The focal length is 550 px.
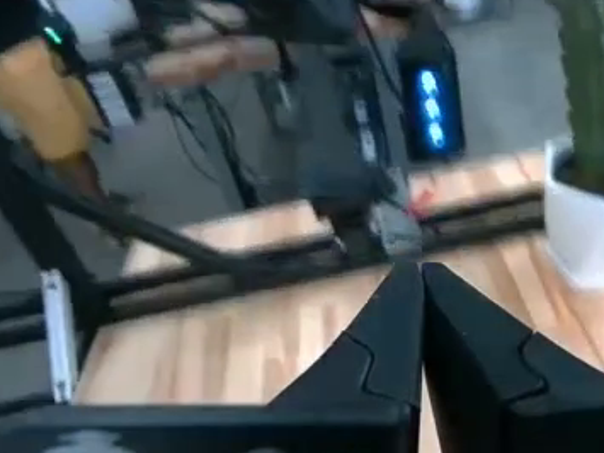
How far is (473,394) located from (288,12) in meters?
0.270

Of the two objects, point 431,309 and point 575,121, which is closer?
point 431,309

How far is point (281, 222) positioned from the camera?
0.858 meters

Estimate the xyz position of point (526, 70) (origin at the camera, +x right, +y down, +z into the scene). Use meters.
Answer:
(1.242, -0.863, 2.893)

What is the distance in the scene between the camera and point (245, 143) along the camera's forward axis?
225.3 centimetres

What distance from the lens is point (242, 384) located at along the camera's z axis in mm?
640

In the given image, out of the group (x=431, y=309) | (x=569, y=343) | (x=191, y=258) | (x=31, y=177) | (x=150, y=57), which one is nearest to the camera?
(x=431, y=309)

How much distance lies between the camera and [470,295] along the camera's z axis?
0.086m

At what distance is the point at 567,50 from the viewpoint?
0.470m

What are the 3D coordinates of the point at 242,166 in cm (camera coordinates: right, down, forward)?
(-20.3, -21.6, 200.1)

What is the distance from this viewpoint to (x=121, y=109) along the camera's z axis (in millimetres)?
1856

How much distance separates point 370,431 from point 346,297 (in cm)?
67.3

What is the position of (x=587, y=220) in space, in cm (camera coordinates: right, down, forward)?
(28.9, -0.5, 52.6)

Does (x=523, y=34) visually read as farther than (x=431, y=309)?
Yes

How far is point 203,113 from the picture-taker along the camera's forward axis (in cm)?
179.0

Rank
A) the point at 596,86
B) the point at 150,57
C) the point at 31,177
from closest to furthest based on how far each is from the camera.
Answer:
1. the point at 596,86
2. the point at 31,177
3. the point at 150,57

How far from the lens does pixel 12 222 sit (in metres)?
0.673

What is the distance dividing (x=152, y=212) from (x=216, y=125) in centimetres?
77.6

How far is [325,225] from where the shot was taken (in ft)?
2.652

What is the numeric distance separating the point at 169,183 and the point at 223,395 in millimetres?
2103

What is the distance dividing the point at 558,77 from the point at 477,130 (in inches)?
26.04

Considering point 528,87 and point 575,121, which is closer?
point 575,121

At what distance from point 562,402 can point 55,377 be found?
74.6cm
